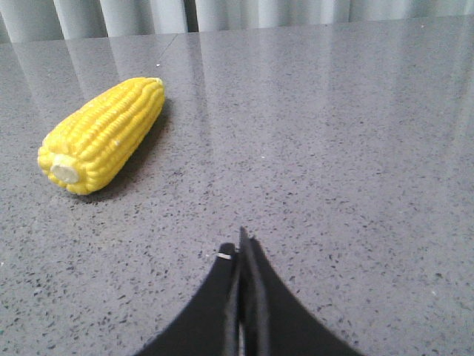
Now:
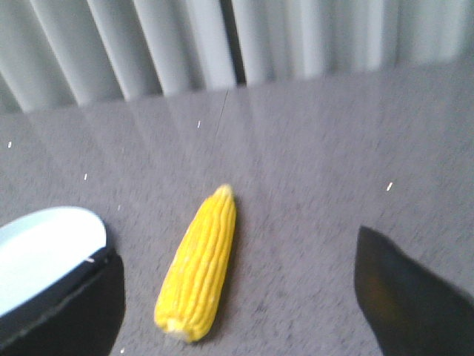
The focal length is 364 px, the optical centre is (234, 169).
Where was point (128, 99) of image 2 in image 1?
[67, 38]
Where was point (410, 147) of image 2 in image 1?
[357, 67]
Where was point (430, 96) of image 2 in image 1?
[379, 38]
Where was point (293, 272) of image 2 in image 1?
[221, 147]
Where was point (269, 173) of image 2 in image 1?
[209, 84]
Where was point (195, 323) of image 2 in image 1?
[88, 159]
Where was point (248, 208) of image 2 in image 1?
[180, 106]
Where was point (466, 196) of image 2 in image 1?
[412, 95]
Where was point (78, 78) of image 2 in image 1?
[14, 11]
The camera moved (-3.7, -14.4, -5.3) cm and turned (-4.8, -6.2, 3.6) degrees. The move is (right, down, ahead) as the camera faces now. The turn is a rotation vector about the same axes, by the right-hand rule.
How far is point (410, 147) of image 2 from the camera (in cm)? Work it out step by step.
In image 1: (357, 67)
Lens distortion: small
With the camera's turn undone = (357, 67) rotated by (4.8, 6.2, -3.6) degrees = (399, 18)
Shift in y = 18 − 147 = -129 px
Pixels from centre = 18 − 169 = -151 px
Depth = (focal length × move down − pixels from centre × move ahead) / shift = (364 × (-14.4) − (-151) × (-5.3)) / (-129) = (-5241.6 − 800.3) / (-129) = -6041.9 / (-129) = 46.8 cm
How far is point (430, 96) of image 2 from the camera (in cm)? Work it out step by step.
In image 1: (379, 38)
Lens distortion: small
With the camera's turn undone = (379, 38) rotated by (4.8, 6.2, -3.6) degrees = (423, -17)
Shift in y = -17 − 96 = -113 px
Pixels from centre = -17 − 169 = -186 px
Depth = (focal length × move down − pixels from centre × move ahead) / shift = (364 × (-14.4) − (-186) × (-5.3)) / (-113) = (-5241.6 − 985.8) / (-113) = -6227.4 / (-113) = 55.1 cm
